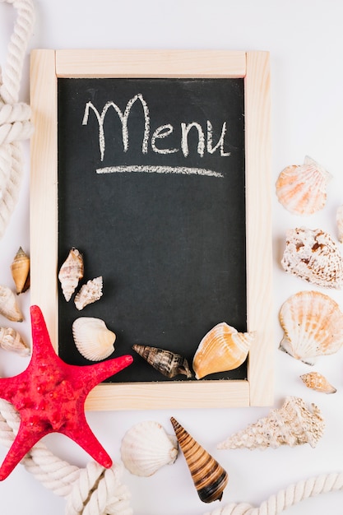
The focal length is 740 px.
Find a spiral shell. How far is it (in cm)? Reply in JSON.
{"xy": [201, 466], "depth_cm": 61.2}
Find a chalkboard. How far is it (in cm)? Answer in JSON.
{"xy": [157, 216], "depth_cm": 62.3}
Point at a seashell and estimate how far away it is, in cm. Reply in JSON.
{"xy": [280, 428], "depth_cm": 61.6}
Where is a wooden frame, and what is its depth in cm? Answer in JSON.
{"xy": [255, 210], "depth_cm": 62.2}
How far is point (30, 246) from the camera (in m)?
0.623
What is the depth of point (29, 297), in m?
0.630
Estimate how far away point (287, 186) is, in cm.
63.2
